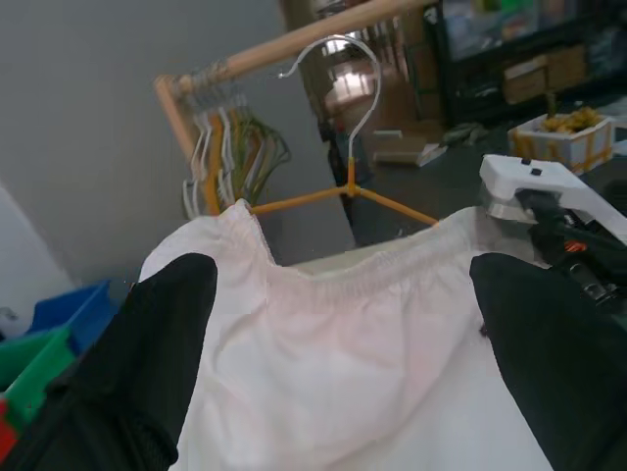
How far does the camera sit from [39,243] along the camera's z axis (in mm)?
815

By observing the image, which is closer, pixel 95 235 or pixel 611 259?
pixel 611 259

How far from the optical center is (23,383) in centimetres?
47.4

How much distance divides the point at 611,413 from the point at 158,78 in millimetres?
599

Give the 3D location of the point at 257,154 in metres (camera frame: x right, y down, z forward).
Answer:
(-0.081, -0.126, 0.580)

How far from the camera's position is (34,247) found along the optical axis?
31.76 inches

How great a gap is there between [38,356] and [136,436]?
0.567 metres

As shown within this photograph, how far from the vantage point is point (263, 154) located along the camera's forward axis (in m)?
0.626

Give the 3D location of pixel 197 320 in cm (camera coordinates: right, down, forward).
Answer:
(-2.6, 1.9, 8.9)

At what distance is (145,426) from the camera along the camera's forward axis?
0.213 feet

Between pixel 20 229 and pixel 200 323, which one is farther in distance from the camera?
pixel 20 229

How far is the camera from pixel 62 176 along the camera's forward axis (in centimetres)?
78.9

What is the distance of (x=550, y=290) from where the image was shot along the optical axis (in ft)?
0.254

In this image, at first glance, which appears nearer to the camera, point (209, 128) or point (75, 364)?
point (75, 364)

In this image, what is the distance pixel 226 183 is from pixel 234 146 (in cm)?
5.6

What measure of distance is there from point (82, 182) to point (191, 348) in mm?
844

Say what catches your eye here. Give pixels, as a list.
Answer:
- wire hanger (350, 185)

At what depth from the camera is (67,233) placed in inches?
32.69
